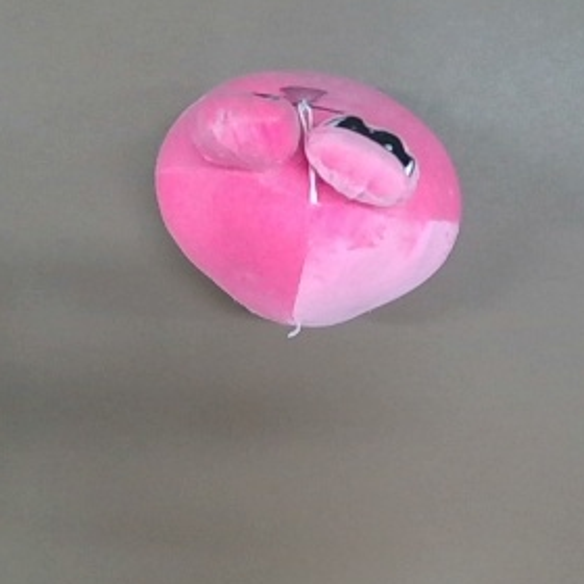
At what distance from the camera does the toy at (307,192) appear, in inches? 16.5 inches
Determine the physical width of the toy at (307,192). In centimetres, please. 15.6 centimetres
